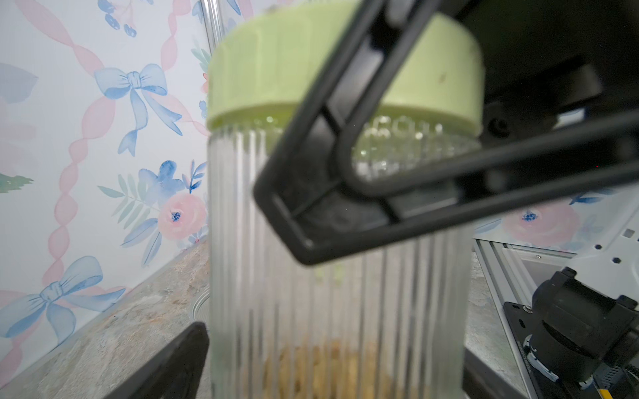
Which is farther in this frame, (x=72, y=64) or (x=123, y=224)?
(x=123, y=224)

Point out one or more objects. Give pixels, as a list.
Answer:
- ribbed jar (338,294)
- peanuts (328,365)

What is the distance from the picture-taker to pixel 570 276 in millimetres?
277

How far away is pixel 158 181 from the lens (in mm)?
546

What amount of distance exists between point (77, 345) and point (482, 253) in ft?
2.779

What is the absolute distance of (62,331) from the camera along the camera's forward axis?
409 millimetres

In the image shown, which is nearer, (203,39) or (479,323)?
(479,323)

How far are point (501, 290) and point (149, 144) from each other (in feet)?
2.694

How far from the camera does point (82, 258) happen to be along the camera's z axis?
1.405 ft

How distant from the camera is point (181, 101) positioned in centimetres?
57.4

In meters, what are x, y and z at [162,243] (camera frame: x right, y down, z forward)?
(-0.389, 0.096, 0.571)

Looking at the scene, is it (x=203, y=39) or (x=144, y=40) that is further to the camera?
(x=203, y=39)

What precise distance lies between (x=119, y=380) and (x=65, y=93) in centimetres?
45.0

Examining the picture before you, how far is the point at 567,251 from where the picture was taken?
53.8cm

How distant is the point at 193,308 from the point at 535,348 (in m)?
0.573

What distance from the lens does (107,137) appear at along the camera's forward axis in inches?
17.45

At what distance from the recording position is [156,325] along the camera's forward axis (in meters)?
0.410

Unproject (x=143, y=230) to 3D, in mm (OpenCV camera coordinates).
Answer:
(-404, 61, 526)
